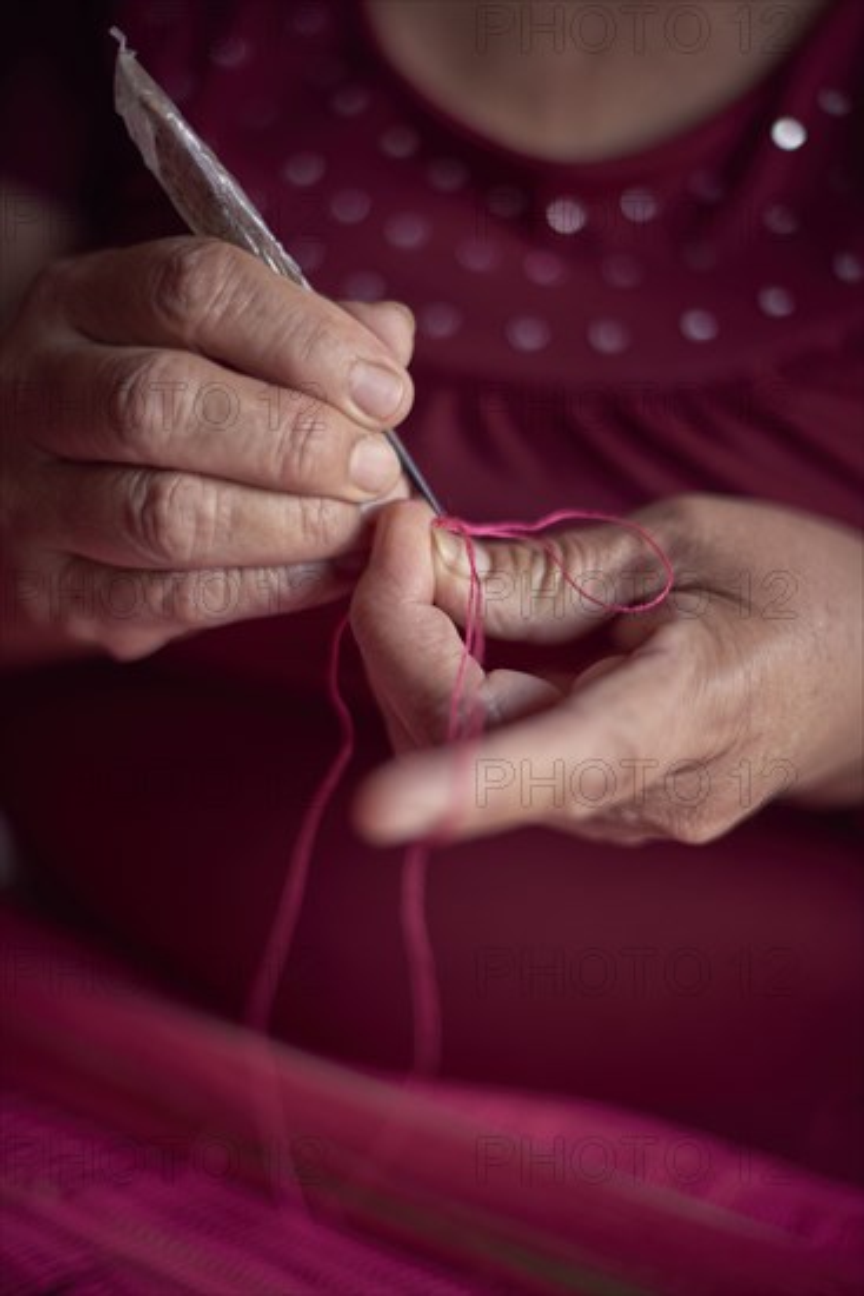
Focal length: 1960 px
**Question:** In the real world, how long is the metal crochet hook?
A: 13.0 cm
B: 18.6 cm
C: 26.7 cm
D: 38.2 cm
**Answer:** A

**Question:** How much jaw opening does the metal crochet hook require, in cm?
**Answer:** 1.3 cm.

